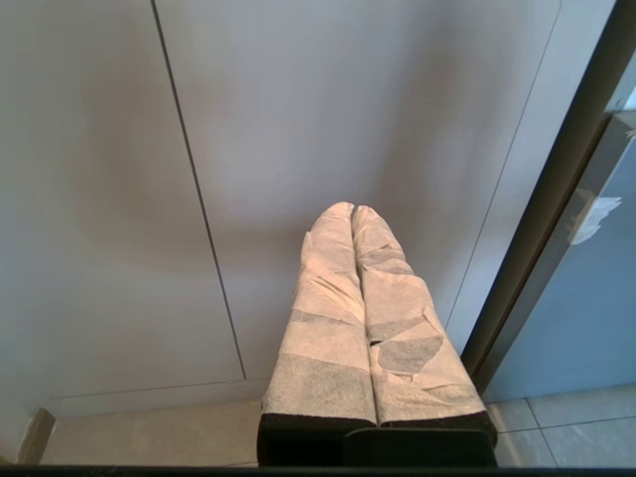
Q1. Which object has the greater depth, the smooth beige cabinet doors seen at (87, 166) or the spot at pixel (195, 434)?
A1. spot at pixel (195, 434)

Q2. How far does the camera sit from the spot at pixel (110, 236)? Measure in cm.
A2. 66.1

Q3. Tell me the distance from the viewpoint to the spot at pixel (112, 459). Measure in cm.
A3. 99.8

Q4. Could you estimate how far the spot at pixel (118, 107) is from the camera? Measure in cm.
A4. 52.3

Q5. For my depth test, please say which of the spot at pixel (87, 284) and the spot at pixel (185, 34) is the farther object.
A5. spot at pixel (87, 284)

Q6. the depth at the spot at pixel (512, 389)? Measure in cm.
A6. 107.6

